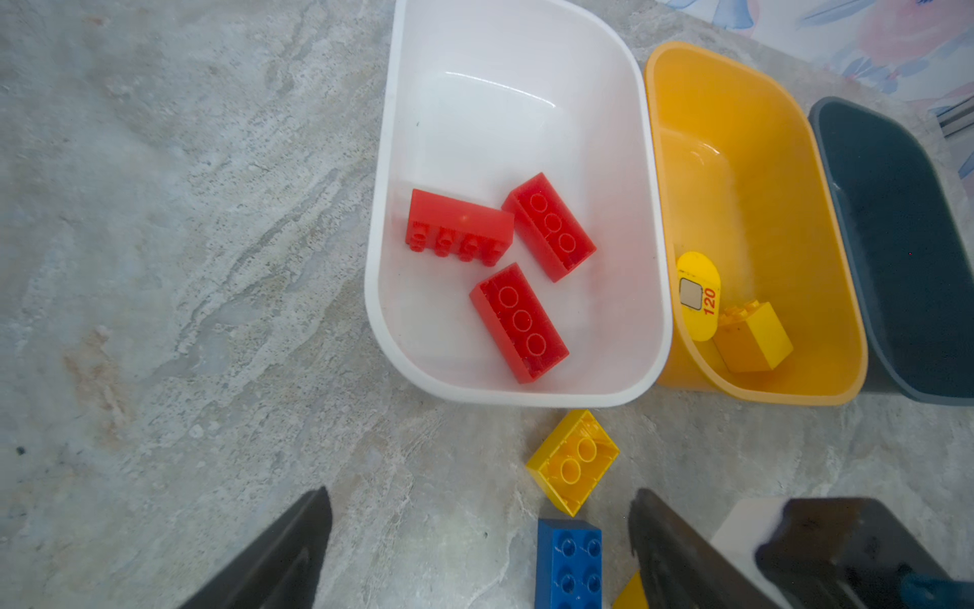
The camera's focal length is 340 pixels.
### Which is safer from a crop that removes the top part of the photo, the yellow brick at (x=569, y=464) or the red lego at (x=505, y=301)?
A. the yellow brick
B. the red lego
A. the yellow brick

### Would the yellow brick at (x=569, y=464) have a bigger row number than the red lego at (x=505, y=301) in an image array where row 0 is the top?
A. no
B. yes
B. yes

